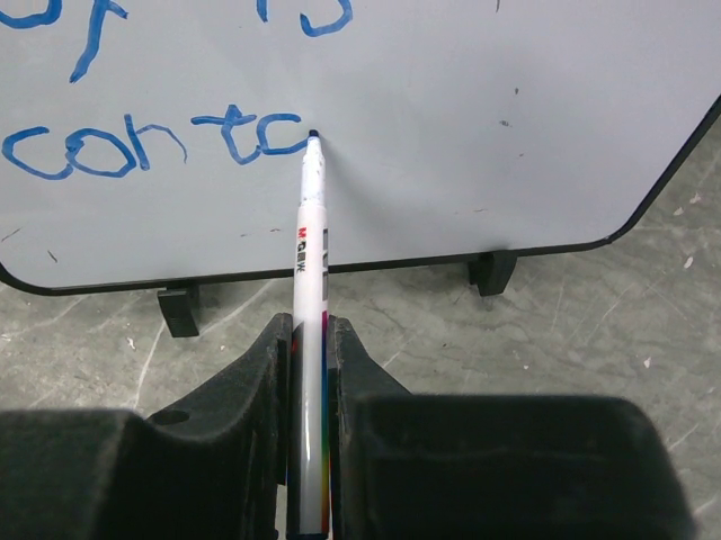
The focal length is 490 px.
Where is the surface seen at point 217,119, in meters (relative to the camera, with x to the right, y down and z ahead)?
(-0.048, -0.050, 0.161)

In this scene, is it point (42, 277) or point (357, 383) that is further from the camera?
point (42, 277)

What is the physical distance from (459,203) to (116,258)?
5.86 inches

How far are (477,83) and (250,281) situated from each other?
14.8cm

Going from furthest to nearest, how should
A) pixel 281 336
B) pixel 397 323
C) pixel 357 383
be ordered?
pixel 397 323, pixel 281 336, pixel 357 383

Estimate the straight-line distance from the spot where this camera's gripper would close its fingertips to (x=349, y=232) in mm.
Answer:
76

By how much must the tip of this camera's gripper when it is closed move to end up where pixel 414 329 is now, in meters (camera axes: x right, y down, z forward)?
(0.043, 0.014, 0.123)

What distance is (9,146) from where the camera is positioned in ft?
0.506

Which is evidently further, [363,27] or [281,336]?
[363,27]

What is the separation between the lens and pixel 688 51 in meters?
0.173

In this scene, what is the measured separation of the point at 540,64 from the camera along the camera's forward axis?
16.6cm

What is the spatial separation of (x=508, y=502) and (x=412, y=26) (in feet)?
0.478

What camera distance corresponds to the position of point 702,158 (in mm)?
311

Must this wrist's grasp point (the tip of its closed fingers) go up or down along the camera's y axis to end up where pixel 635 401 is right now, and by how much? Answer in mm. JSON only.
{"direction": "down", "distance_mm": 60}

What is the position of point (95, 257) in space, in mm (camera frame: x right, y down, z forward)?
(-113, -5, 200)

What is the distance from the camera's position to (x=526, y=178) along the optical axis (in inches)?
8.19

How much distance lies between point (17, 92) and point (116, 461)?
15.5 cm

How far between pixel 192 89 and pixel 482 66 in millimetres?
94

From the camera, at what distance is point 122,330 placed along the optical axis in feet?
0.791

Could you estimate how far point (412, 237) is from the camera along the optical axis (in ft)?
0.740

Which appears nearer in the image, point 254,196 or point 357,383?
point 357,383

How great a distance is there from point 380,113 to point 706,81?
0.403ft

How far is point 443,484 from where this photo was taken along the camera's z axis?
0.032 metres

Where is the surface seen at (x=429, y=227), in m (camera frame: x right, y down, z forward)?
(0.031, -0.019, 0.223)

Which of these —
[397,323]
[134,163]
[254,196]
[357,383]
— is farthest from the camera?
[397,323]

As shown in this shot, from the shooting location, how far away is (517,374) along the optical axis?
284mm

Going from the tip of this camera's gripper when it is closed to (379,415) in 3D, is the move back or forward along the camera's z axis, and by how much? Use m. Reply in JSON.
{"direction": "back", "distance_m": 0.114}
